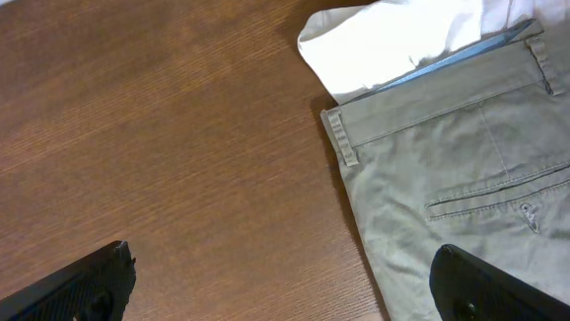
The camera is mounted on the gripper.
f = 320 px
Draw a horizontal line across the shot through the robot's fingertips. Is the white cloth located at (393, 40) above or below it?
above
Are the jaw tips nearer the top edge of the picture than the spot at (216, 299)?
yep
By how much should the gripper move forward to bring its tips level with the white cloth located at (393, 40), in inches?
8.2 inches
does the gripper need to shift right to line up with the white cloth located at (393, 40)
yep
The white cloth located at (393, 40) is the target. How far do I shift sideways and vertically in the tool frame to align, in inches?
right by 3.6 inches and up by 1.5 inches
